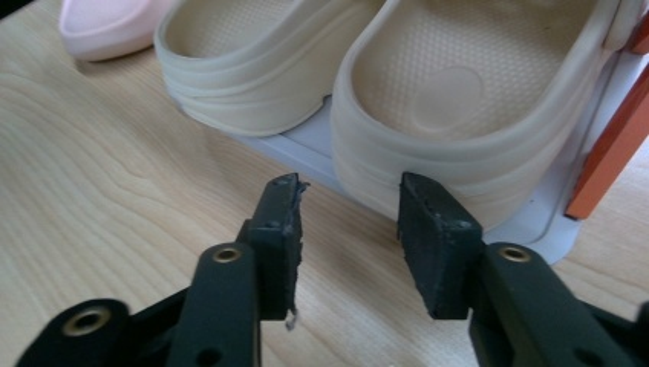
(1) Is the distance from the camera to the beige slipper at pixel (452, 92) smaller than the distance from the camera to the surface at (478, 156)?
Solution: No.
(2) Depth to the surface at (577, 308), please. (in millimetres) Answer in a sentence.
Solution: The surface at (577, 308) sits 55 millimetres from the camera.
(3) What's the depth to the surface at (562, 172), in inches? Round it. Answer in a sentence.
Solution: The surface at (562, 172) lies at roughly 6 inches from the camera.
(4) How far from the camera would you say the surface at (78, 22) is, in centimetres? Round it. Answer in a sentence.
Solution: The surface at (78, 22) appears at a camera distance of 25 centimetres.
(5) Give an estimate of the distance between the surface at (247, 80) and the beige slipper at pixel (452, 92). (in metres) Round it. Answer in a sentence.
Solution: distance from the surface at (247, 80) to the beige slipper at pixel (452, 92) is roughly 0.09 metres
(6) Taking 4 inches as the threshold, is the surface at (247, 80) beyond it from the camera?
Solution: Yes.
